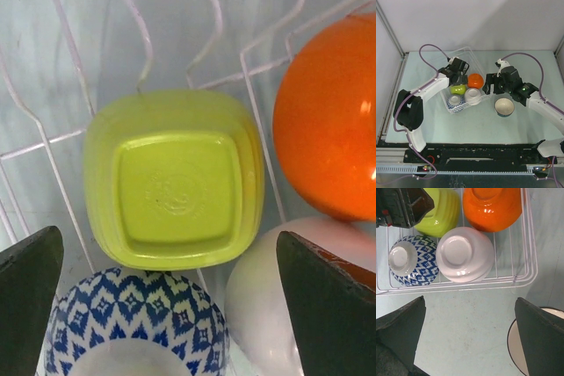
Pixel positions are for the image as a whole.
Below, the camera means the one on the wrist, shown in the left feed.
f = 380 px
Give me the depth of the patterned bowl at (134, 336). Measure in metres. 0.192 meters
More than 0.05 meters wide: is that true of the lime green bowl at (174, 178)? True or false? true
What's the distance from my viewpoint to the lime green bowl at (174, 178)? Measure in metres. 0.174 meters
